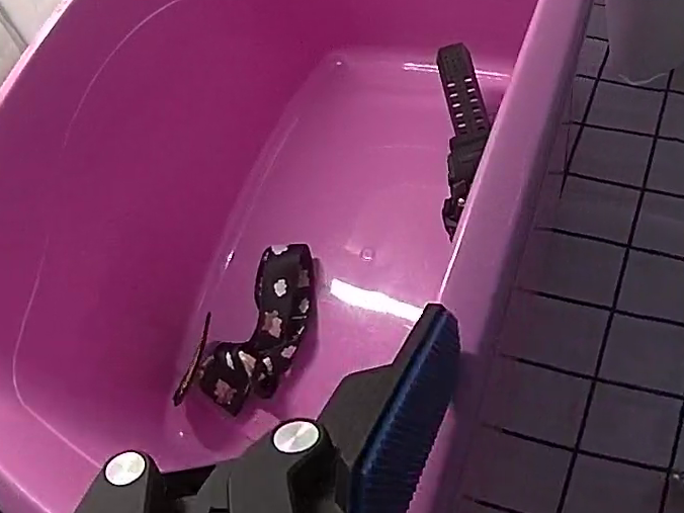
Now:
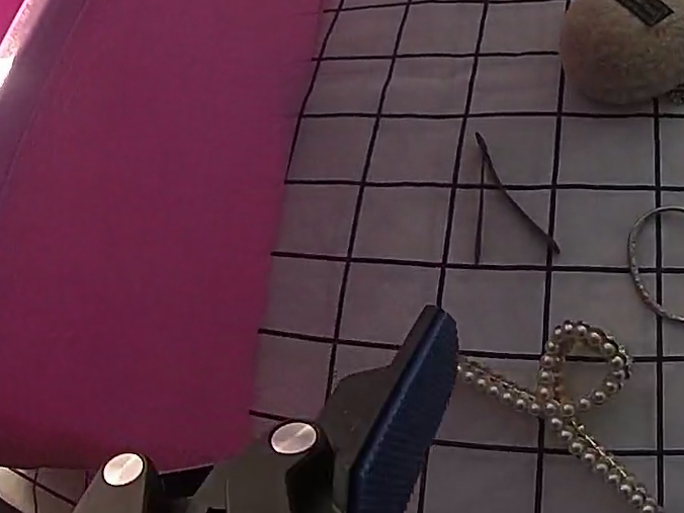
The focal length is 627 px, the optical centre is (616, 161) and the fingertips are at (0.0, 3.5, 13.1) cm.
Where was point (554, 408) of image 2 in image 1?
out of view
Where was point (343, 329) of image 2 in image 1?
[584, 441]
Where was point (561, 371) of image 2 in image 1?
out of view
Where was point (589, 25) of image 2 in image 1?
out of view
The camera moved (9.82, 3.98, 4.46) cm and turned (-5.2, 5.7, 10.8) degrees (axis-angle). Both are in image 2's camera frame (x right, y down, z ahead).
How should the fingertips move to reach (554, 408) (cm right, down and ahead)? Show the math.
Match in image 1: out of view, so can't triangulate
Estimated depth ≈ 22.5 cm
Right of the camera ≈ -2.4 cm
Down from the camera ≈ 9.4 cm
Offset = (right, down, depth) − fingertips = (-2.4, 9.4, 22.5) − (0.0, 3.5, 13.1) = (-2.4, 5.9, 9.4) cm
Would closing now pinch that exact spot? no
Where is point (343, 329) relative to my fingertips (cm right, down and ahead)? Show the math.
Match in image 1: (584, 441)
Lens distortion: too large to triangulate
Estimated depth ≈ 24.6 cm
Right of the camera ≈ -11.8 cm
Down from the camera ≈ 7.2 cm
Offset = (right, down, depth) − fingertips = (-11.8, 7.2, 24.6) − (0.0, 3.5, 13.1) = (-11.8, 3.7, 11.5) cm
Would closing now pinch that exact spot? no
